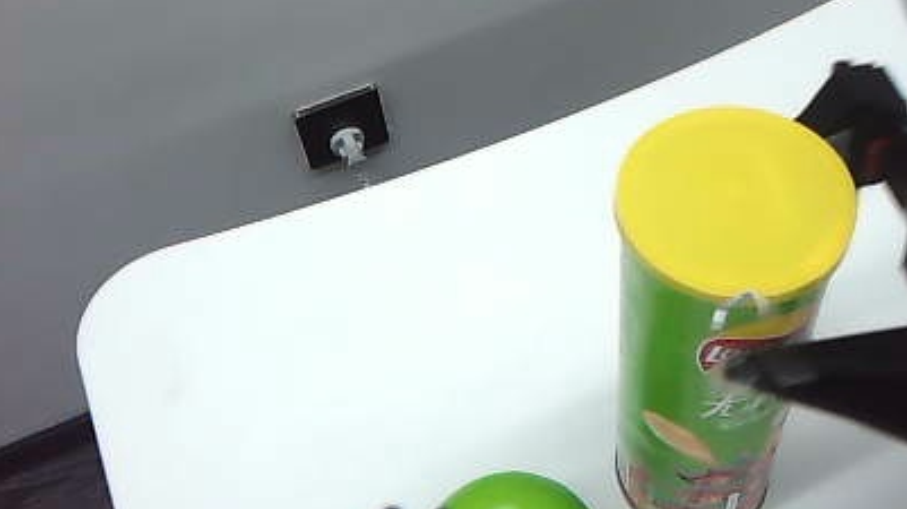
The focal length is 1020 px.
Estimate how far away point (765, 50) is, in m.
0.631
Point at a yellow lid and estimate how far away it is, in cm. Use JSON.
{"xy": [731, 202], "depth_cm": 30.7}
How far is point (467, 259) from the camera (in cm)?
54.9
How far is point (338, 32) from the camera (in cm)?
93.4
